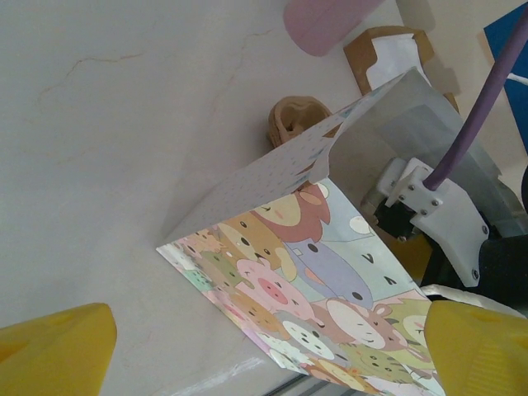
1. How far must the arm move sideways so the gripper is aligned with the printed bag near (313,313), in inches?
right 1.3 in
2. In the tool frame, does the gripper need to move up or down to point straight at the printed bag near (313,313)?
down
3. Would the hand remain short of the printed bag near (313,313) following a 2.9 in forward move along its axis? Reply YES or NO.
YES
